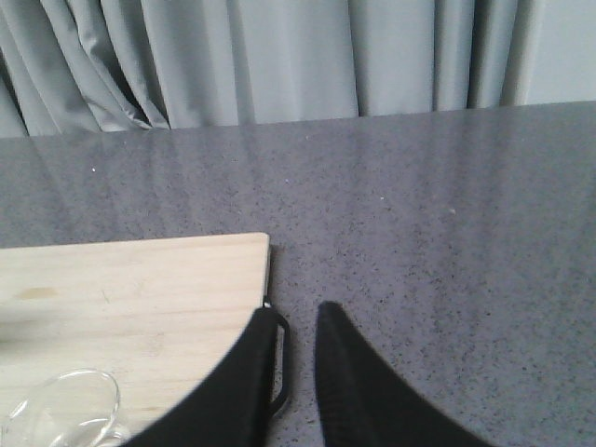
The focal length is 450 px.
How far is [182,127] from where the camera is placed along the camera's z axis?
2.355 ft

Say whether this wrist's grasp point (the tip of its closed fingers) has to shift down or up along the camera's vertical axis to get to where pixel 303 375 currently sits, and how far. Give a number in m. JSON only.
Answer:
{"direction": "down", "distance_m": 0.078}

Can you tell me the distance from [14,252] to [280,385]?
29.1 cm

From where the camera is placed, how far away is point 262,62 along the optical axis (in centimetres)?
69.3

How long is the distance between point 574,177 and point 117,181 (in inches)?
20.95

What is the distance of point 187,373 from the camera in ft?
0.97

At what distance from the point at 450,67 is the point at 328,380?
64.3 cm

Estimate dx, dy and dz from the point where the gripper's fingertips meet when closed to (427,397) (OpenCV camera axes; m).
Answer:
(0.079, 0.084, 0.172)

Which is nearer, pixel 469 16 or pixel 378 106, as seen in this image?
pixel 469 16

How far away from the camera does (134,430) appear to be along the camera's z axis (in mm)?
265

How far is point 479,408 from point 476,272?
13.0 cm

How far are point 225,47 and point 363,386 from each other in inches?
26.38

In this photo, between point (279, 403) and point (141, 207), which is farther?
point (141, 207)

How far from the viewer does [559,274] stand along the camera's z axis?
1.221 ft

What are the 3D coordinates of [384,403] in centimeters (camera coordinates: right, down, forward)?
(1.3, 3.0, 7.3)

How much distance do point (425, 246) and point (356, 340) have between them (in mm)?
338

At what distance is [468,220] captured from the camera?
0.45 m

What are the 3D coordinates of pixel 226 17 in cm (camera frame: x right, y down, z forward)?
(-10.7, -28.1, 65.9)

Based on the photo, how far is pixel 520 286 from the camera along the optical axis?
1.196ft

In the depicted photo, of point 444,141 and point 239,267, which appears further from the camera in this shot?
point 444,141

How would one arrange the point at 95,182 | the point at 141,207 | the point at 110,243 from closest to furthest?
the point at 110,243 → the point at 141,207 → the point at 95,182

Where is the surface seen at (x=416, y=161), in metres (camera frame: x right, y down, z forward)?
(0.141, -0.063, 0.558)

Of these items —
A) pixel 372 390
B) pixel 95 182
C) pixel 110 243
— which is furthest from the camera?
pixel 95 182

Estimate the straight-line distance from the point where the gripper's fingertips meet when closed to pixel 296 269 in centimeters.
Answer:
28.7

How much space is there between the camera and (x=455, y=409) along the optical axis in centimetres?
28.0

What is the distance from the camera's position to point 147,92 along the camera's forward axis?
686 mm

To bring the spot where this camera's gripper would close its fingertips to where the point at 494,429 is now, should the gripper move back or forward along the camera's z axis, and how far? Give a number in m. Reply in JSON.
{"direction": "forward", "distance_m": 0.151}
